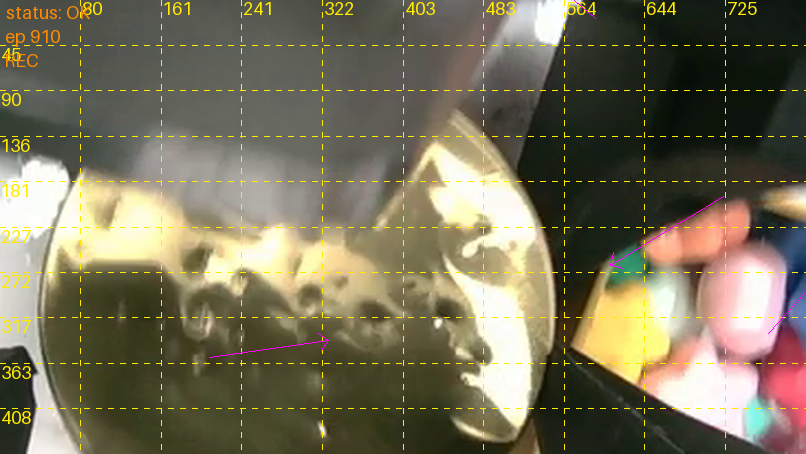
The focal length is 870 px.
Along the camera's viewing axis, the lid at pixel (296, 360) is 5.3 inches out.
